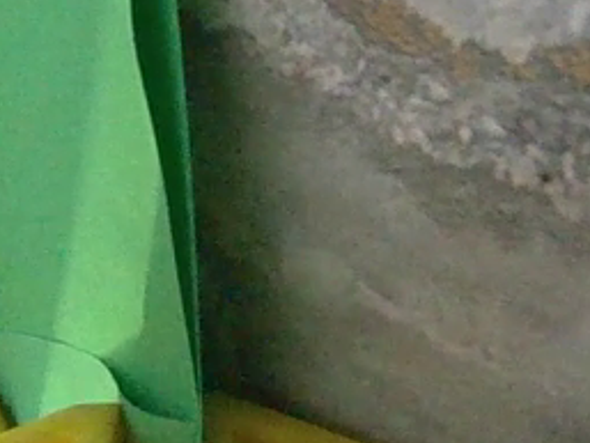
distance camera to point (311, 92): 7.5 cm.
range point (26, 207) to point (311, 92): 5.0 cm.
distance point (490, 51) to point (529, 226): 1.3 cm.
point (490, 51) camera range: 6.3 cm.
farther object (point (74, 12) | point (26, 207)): Point (26, 207).
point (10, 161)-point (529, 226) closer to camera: Point (529, 226).
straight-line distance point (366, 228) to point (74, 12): 3.7 cm.
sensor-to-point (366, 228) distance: 7.7 cm.
